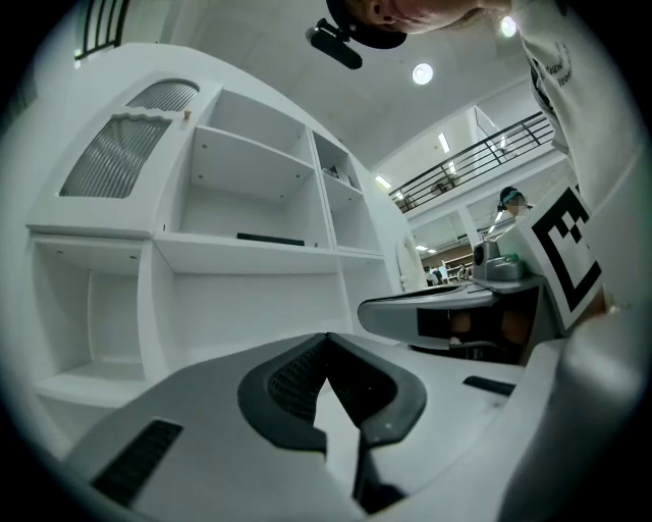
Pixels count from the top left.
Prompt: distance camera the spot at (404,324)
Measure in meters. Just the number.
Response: 0.097

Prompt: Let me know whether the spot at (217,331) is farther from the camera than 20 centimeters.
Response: Yes.

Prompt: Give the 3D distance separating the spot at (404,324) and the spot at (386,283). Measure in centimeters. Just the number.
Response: 56.1

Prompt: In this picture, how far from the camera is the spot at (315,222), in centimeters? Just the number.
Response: 47.5

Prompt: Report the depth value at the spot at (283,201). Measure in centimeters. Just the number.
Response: 61.1

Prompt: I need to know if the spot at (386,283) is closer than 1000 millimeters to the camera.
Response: Yes.

